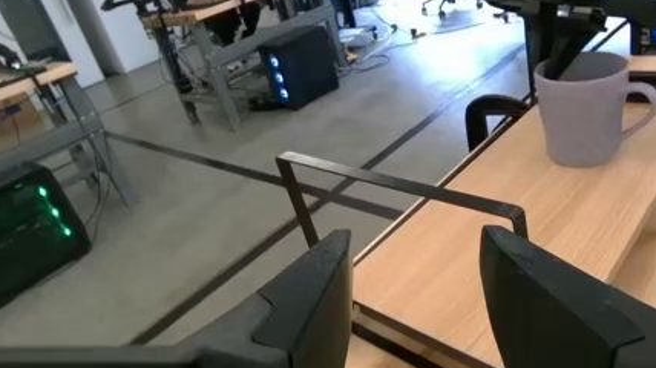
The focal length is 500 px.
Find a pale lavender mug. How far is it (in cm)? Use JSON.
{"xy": [583, 97], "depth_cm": 47.9}
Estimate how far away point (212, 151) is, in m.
3.276
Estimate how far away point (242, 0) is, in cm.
326.2
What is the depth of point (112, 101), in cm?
497.4
